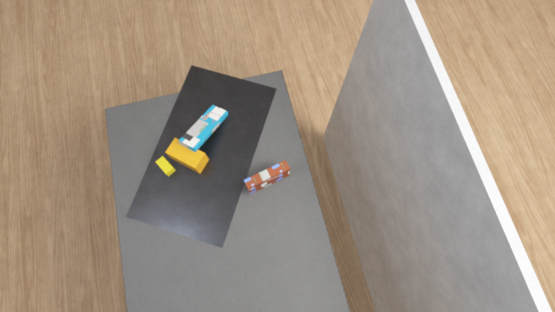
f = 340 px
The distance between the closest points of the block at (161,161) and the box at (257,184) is 0.20 m.
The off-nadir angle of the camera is 17°.
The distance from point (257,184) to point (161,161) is 0.28 m.
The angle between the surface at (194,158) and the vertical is 89°.
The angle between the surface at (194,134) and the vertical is 67°.
